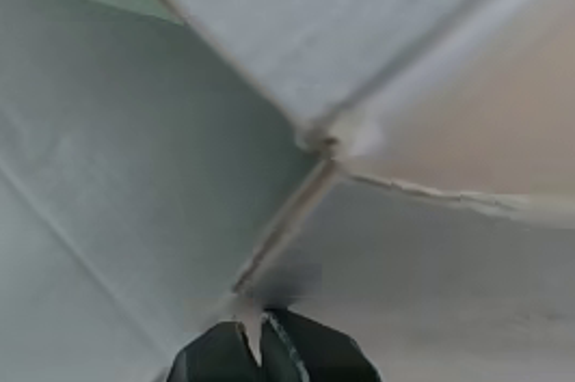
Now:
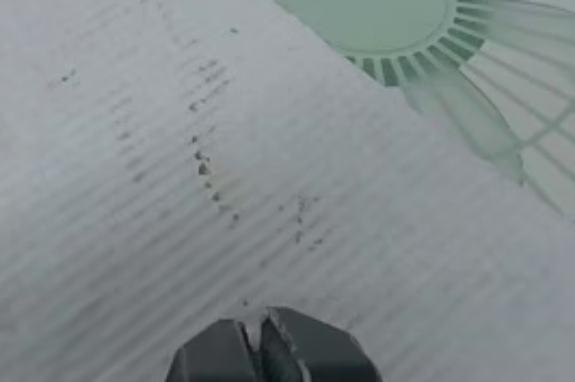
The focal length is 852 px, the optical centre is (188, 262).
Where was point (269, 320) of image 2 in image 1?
on the gripper
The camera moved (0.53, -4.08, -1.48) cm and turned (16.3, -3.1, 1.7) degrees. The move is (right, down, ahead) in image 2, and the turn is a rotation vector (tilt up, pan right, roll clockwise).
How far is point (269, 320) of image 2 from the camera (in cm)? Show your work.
In image 1: it moves with the camera, so can't triangulate
Estimated depth ≈ 9.8 cm
